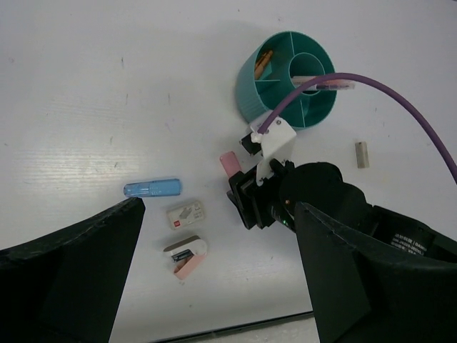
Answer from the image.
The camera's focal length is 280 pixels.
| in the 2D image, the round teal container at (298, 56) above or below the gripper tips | above |
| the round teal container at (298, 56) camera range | 405 mm |
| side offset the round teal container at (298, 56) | 105 mm to the right |
